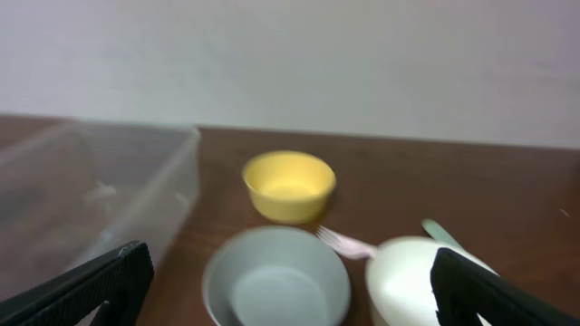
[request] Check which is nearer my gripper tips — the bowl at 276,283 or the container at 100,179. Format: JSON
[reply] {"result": "bowl"}
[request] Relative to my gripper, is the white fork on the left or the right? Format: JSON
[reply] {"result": "right"}
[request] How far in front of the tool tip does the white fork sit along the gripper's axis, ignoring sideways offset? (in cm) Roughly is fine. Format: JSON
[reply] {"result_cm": 20}
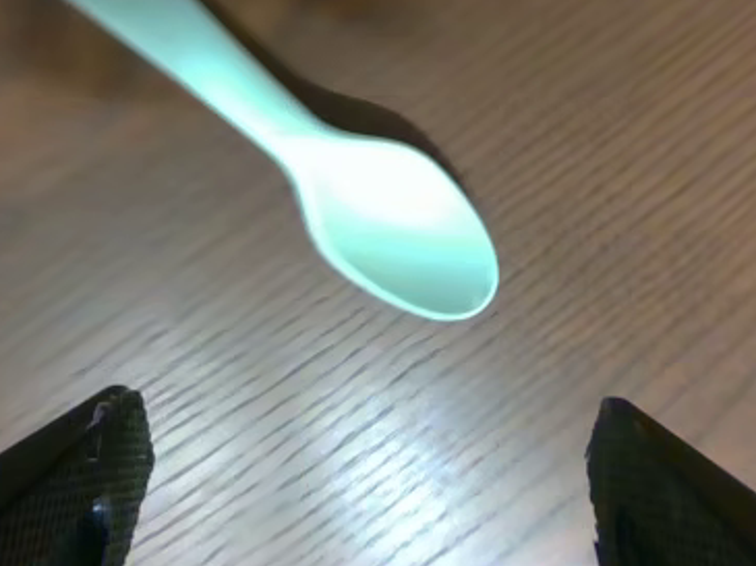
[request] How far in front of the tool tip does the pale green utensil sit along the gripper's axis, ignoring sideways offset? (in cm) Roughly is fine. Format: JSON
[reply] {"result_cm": 7}
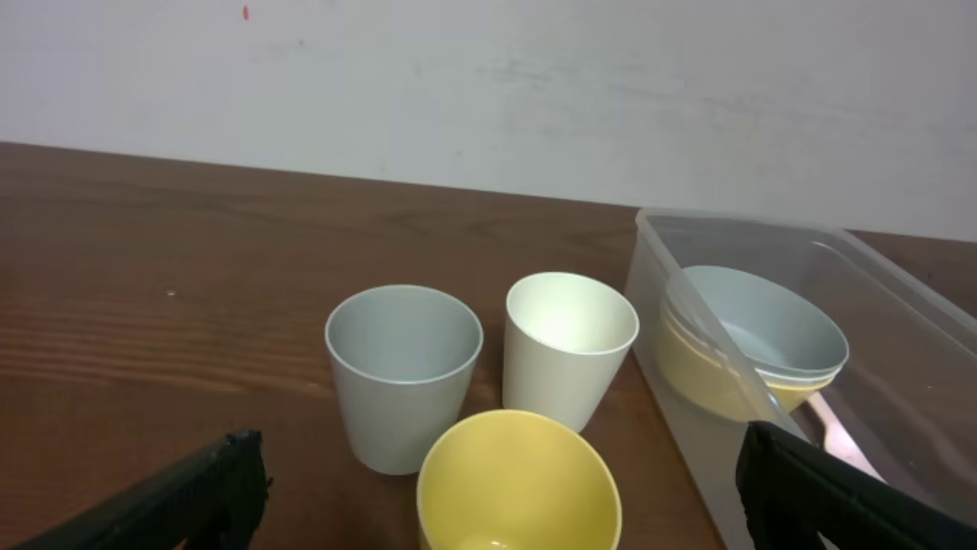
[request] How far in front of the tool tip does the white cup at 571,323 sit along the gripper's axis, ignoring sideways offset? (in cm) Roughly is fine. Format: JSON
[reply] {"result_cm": 21}
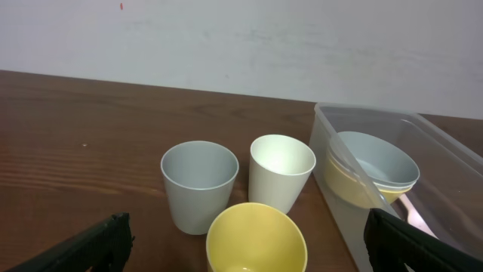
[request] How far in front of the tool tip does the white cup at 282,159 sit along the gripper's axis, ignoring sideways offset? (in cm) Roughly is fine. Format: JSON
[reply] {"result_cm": 21}
